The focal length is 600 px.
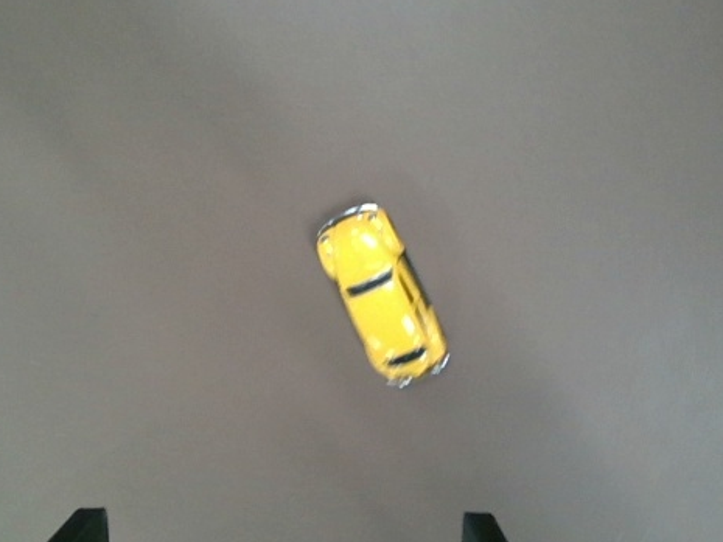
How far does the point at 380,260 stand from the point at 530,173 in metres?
0.10

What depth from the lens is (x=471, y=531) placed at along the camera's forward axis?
0.446ft

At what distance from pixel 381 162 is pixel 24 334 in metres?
0.28

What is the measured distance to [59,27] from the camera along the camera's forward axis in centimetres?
36.2

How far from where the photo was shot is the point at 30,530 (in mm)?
440

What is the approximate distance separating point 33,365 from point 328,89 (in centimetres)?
28.0

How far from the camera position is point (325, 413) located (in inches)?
15.69

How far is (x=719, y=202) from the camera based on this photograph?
0.35m

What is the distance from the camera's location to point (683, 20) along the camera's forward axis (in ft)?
1.08

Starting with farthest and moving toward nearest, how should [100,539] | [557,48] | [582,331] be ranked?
[582,331], [557,48], [100,539]

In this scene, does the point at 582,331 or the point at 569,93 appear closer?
the point at 569,93

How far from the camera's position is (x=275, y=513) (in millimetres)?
416

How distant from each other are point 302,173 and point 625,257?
0.644 feet

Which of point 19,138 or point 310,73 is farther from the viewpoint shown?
point 19,138

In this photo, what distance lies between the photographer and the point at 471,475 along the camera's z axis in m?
0.40

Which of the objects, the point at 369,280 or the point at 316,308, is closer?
the point at 369,280

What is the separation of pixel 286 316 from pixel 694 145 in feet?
0.83

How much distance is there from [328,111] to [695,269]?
0.759 feet

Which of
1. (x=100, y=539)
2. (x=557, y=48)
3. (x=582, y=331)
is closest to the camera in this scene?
(x=100, y=539)

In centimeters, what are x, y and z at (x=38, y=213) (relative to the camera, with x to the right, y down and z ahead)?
(-21.3, -3.8, 38.7)

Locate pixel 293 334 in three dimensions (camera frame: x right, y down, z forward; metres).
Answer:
(-0.045, 0.042, 0.389)

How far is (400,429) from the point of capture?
15.56 inches

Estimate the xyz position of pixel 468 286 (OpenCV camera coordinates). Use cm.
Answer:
(6.5, 1.0, 37.2)
